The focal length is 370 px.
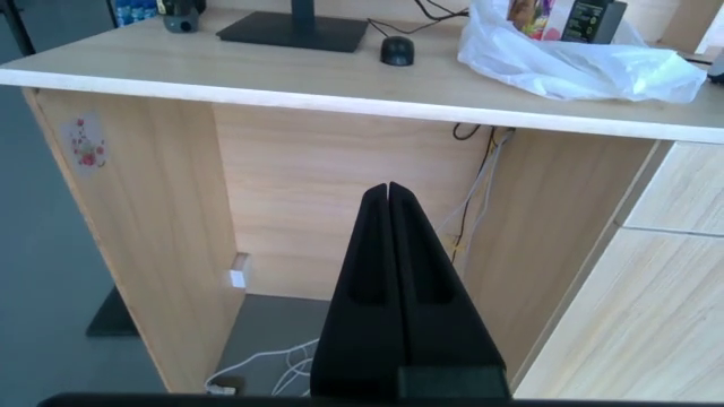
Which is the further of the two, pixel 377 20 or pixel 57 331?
pixel 57 331

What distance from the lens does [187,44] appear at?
0.54 meters

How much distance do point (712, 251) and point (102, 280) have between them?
1639mm

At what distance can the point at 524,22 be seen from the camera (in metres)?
0.48

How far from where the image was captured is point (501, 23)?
46.6 cm

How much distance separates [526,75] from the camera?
44.4 cm

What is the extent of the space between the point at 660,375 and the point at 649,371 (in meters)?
0.04

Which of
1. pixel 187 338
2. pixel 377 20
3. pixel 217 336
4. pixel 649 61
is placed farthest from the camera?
pixel 217 336

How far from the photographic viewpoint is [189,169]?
80.9 centimetres

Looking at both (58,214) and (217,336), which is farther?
(58,214)

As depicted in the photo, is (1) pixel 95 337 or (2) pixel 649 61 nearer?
(2) pixel 649 61

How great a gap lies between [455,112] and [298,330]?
97.2 centimetres

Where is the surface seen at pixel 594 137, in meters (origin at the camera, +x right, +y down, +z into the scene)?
(0.353, -0.113, 0.538)

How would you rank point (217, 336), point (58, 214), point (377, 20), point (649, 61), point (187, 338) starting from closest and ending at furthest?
1. point (649, 61)
2. point (377, 20)
3. point (187, 338)
4. point (217, 336)
5. point (58, 214)

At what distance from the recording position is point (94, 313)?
48.03 inches

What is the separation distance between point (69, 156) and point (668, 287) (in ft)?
2.99

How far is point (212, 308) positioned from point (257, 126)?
51.2 cm

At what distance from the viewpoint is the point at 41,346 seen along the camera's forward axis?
1160 millimetres

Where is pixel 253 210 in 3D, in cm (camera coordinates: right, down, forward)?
(-30.2, -0.5, 106.1)

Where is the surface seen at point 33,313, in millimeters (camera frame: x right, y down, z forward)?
(-1095, 339, 1233)

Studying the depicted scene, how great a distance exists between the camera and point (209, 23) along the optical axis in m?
0.65

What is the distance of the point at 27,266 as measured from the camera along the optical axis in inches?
53.43

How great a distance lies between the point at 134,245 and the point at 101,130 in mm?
209
